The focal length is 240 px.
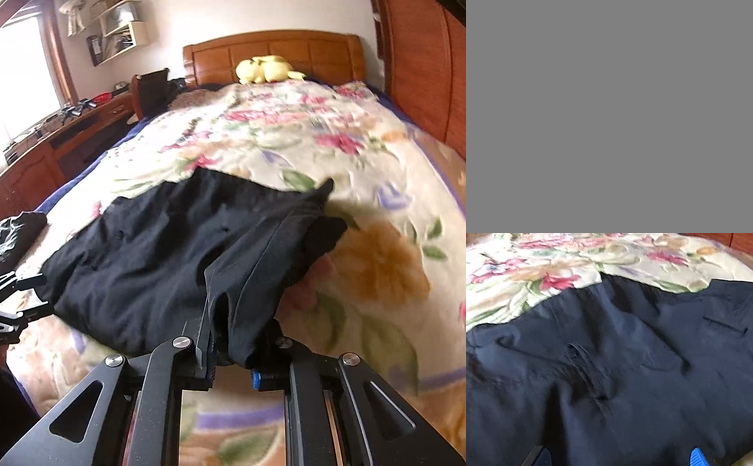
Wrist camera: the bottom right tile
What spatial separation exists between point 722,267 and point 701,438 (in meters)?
0.642

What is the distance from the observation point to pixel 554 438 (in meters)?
0.166

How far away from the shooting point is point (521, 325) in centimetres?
28.0

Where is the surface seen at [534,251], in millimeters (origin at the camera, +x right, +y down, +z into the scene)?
(-251, -340, 727)

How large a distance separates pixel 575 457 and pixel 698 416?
0.104m

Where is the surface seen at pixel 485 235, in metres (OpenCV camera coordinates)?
(-0.670, -0.656, 1.059)

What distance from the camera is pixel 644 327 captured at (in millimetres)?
284

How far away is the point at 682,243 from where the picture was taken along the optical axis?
78.6 cm

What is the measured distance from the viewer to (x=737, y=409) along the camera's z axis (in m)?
0.176

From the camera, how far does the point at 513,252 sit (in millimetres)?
721

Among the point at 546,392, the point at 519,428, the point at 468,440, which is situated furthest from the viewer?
the point at 546,392

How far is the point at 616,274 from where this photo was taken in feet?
1.727

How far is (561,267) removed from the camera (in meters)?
0.566

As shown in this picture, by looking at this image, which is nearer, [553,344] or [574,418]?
[574,418]

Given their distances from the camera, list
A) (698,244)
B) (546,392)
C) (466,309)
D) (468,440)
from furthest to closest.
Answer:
1. (698,244)
2. (466,309)
3. (546,392)
4. (468,440)

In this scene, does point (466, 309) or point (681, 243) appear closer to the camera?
point (466, 309)

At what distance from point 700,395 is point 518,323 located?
8.99 inches

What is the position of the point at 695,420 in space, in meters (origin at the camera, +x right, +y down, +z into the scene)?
(0.070, 0.056, 0.177)

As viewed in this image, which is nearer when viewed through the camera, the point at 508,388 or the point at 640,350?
the point at 508,388

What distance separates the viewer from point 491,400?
181mm

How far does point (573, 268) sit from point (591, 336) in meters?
0.347

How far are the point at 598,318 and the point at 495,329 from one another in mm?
137

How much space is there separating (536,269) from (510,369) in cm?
40.5
